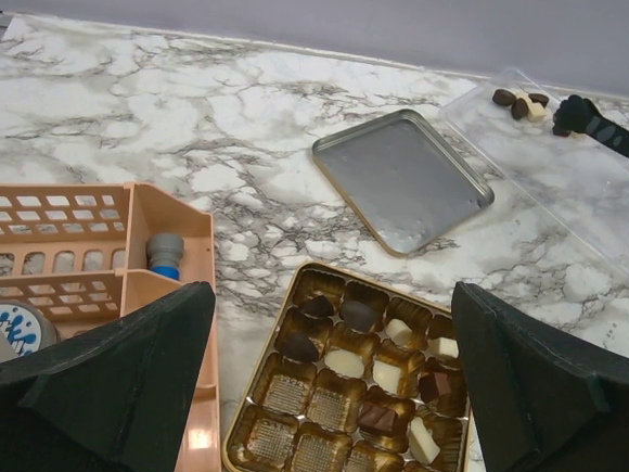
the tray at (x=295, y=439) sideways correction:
1.5 inches left
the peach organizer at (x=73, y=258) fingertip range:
13.8 inches
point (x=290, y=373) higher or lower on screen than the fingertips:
lower
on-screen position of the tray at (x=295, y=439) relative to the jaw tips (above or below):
below
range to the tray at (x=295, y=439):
13.6 inches
